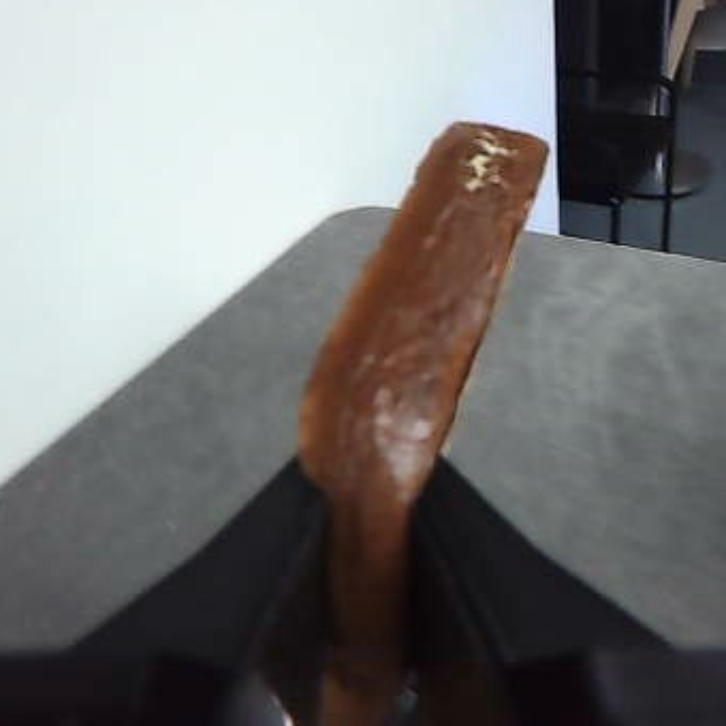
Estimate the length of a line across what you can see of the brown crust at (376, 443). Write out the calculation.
Real size ≈ 1.6 cm
Edge pixels: (301, 423), (434, 460)
Apparent size = √((434 − 301)² + (460 − 423)²) = 138 px
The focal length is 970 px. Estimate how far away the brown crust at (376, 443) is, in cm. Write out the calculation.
Depth = focal length × real size ÷ apparent size = 970 × 1.6 ÷ 138 = 11.2 cm
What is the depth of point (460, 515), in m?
0.10
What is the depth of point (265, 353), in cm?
84.6
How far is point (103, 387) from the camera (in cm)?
81.9
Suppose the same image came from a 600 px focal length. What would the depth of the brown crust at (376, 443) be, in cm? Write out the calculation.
Depth = focal length × real size ÷ apparent size = 600 × 1.6 ÷ 138 = 7.0 cm
